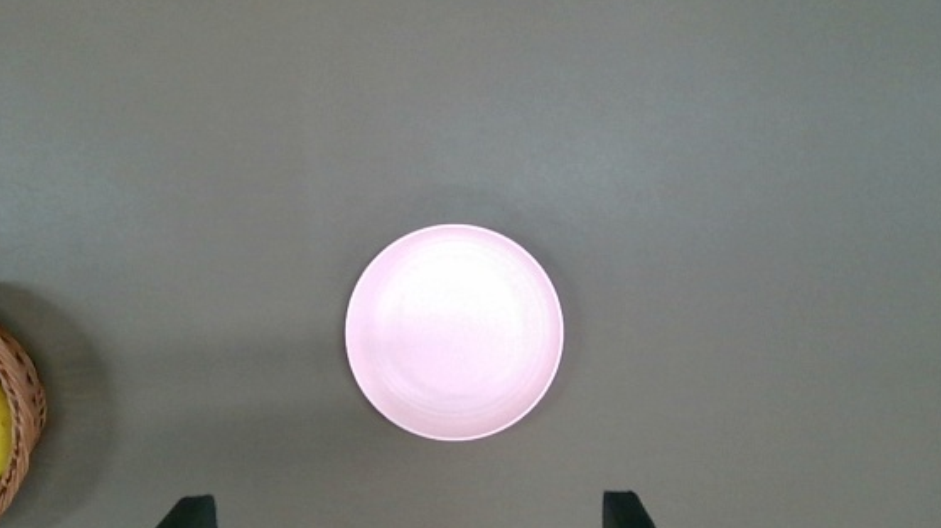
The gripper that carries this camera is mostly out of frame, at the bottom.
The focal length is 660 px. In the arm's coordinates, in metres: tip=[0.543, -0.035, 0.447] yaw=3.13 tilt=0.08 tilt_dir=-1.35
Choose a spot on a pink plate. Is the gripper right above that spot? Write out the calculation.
Pink plate: pixel (454, 334)
Going straight down, the gripper lands at: (447, 315)
Offset right in the image: about 0.006 m
Offset up in the image: about -0.019 m
Image right, in the arm's axes = (cos(yaw), sin(yaw)) = (cos(3.13), sin(3.13)) = (-1.000, 0.012)
Image up, in the arm's axes = (-sin(yaw), cos(yaw)) = (-0.012, -1.000)
Move = offset right * image right + offset up * image up = 0.006 * (-1.000, 0.012) + (-0.019) * (-0.012, -1.000) = (-0.006, 0.019) m
Goal = tip + move = (0.543, -0.035) + (-0.006, 0.019) = (0.537, -0.016) m
Length of the move = sqrt((-0.006)^2 + 0.019^2) = 0.01992 m
Lined up (within 0.02 m)? 0.01992 < 0.02, so yes
